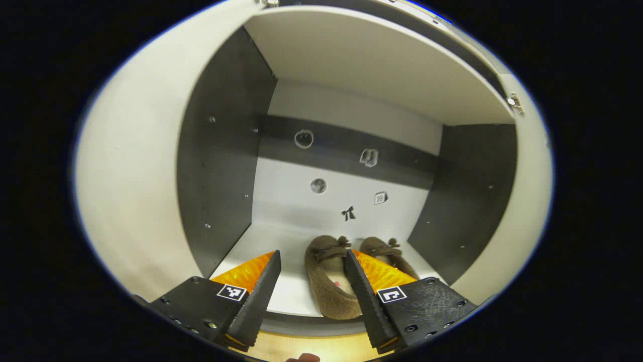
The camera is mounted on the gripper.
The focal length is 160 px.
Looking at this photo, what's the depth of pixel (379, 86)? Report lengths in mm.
About 260 millimetres

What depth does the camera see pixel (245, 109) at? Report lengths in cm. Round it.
About 22 centimetres

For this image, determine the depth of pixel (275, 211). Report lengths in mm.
About 385 millimetres

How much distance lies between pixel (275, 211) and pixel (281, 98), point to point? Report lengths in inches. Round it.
About 12 inches

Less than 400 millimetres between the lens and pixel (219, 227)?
Yes

